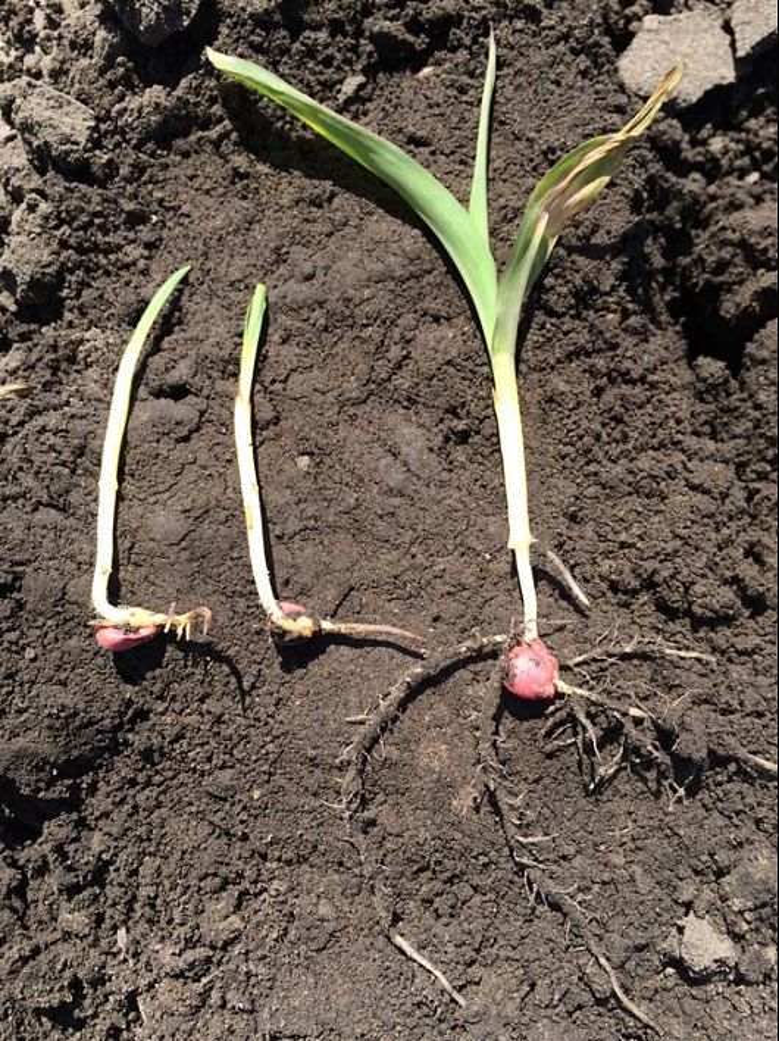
What's the camera depth reading for the seminal root seen at <313, 627> in meters? Roughly is fine.
approximately 0.18 m

How far is the green leaf blade seen at <566, 206> from the seminal root seen at <313, 627> in meters? Roughly is fine.
approximately 0.09 m

Find the depth of the corn seedling seen at <485, 278>. I need it in meters. Roughly is fine.
approximately 0.19 m

Distance of the red seed seen at <531, 671> from the lens in meters? Roughly is fine.
approximately 0.18 m

